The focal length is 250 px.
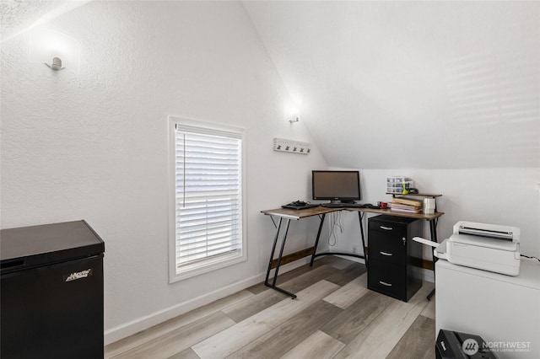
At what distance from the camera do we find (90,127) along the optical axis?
5.96 ft

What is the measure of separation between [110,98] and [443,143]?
10.3 ft

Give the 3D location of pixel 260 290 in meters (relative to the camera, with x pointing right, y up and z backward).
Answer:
(-0.11, -1.22, -2.76)

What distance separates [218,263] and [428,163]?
2.64m

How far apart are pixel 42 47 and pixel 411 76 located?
113 inches

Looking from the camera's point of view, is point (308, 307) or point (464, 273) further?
point (308, 307)

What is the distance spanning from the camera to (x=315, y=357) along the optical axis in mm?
1773

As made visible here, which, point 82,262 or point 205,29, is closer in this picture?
point 82,262

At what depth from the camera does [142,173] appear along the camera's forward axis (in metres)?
2.06

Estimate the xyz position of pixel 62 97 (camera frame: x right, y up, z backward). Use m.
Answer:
(-1.40, 0.56, -1.70)

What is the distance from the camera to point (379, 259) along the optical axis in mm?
2717

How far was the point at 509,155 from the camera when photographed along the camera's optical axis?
2416mm

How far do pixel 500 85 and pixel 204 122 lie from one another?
99.3 inches

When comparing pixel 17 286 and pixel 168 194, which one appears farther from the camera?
pixel 168 194

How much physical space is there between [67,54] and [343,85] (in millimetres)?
2456

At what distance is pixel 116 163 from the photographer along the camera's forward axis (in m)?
1.93

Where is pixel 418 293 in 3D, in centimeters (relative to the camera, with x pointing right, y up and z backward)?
(160, -123, -271)

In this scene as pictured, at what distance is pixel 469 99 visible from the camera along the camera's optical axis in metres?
2.19

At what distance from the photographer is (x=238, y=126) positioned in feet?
8.88

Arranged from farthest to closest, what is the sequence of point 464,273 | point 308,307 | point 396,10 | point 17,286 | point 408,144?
point 408,144 → point 308,307 → point 396,10 → point 464,273 → point 17,286

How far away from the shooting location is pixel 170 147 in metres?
2.20

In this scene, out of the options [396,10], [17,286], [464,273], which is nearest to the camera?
[17,286]

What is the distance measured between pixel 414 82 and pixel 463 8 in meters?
0.64
